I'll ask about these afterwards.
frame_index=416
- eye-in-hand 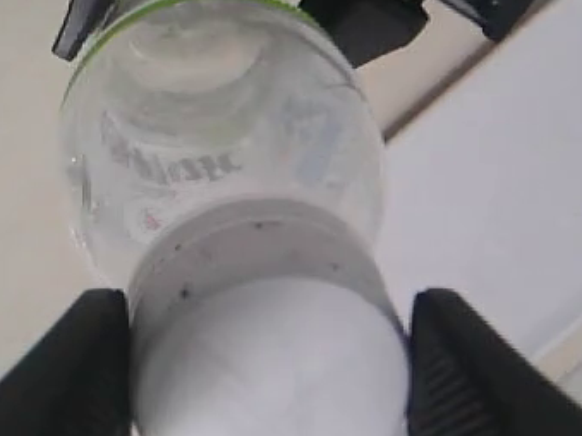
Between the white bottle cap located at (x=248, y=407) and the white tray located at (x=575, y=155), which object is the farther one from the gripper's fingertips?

white tray

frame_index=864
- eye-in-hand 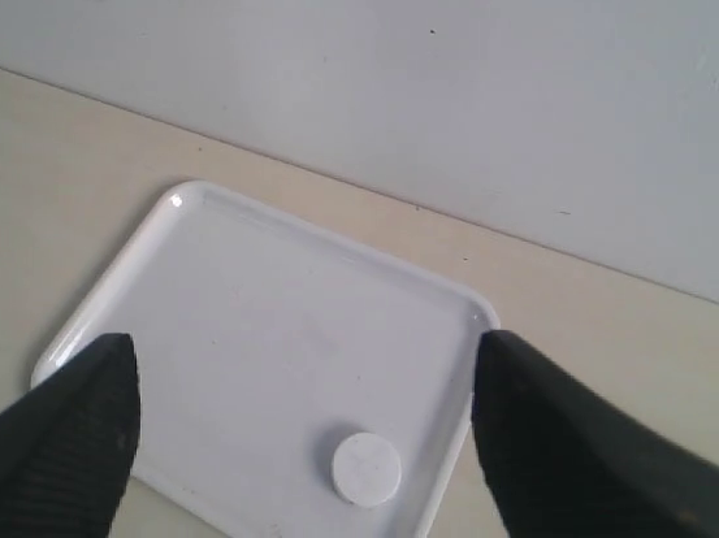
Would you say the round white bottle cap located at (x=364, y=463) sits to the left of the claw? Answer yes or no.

no

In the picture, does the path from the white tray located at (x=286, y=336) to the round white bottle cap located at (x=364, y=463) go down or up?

down

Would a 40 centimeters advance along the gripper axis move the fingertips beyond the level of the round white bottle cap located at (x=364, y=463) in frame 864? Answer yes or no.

yes

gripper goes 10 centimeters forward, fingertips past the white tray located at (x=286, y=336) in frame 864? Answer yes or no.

no

